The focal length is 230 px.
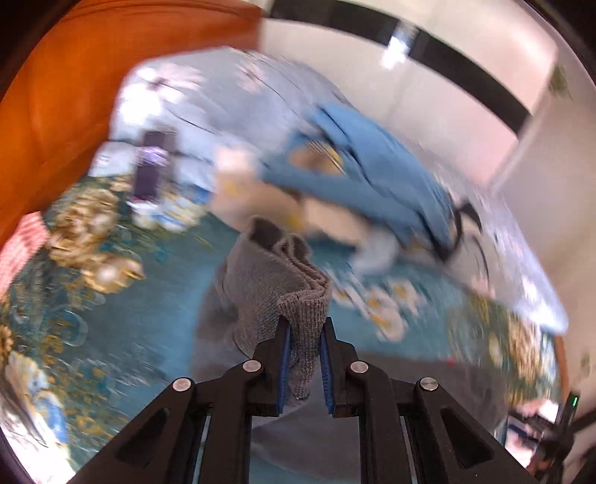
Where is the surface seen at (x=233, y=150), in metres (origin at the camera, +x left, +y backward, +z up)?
(0.137, -0.413, 0.231)

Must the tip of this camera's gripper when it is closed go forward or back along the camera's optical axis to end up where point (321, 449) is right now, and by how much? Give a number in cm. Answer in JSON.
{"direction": "forward", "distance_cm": 10.4}

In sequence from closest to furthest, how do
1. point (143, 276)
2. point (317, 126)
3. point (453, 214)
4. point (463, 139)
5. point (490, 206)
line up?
point (143, 276) → point (317, 126) → point (453, 214) → point (490, 206) → point (463, 139)

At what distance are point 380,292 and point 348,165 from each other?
25.1 cm

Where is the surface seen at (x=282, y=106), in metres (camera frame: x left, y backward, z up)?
(0.068, -0.679, 0.560)

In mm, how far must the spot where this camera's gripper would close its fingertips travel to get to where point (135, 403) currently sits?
275

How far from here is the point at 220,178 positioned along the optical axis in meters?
0.417

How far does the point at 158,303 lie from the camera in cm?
30.2

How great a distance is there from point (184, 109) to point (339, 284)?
1.665 ft

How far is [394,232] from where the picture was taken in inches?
17.00

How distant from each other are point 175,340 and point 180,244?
17.6cm

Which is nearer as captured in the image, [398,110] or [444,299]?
[444,299]

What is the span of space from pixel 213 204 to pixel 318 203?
0.649 feet

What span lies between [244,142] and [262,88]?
0.379 meters

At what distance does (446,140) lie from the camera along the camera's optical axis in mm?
1185

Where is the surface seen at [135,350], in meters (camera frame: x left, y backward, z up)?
(0.234, -0.248, -0.122)

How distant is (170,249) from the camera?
14.25 inches

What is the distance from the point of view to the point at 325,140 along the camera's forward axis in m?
0.416

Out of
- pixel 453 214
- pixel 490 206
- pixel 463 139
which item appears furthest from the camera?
pixel 463 139

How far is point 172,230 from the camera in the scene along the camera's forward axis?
0.387 meters

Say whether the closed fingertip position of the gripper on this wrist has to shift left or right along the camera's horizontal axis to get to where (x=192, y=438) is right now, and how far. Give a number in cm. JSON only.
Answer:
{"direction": "left", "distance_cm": 3.3}

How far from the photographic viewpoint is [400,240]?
1.435ft

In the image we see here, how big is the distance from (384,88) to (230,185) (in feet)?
4.294

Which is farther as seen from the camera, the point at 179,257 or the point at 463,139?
the point at 463,139

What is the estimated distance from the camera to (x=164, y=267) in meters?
0.339

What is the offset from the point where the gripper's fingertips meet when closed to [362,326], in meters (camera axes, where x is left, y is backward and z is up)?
(-0.105, -0.245, -0.071)

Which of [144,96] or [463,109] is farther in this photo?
[463,109]
